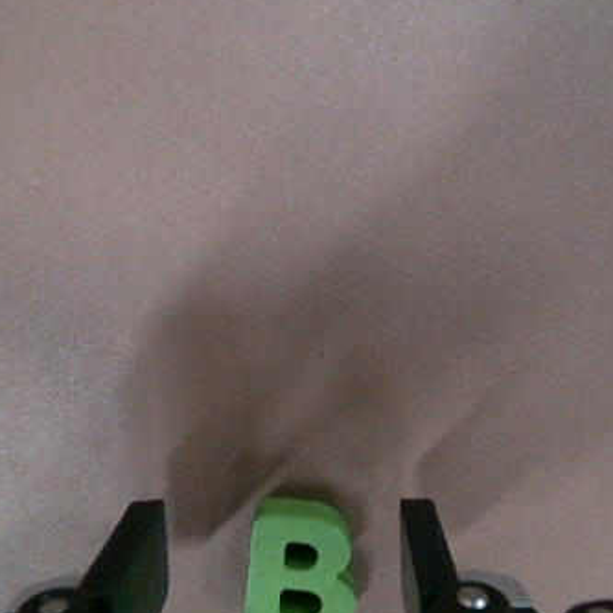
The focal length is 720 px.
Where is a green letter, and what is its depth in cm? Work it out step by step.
Location: (300, 601)
Endpoints: (249, 566), (349, 576)
Size in the image = √((349 − 249)² + (576 − 566)²) = 100 px
Actual size ≈ 2.3 cm
Distance = focal length × actual size ÷ size in the image = 720 × 2.3 ÷ 100 = 16.6 cm
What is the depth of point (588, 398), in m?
0.159
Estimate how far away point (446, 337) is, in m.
0.157
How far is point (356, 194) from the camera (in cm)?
15.2
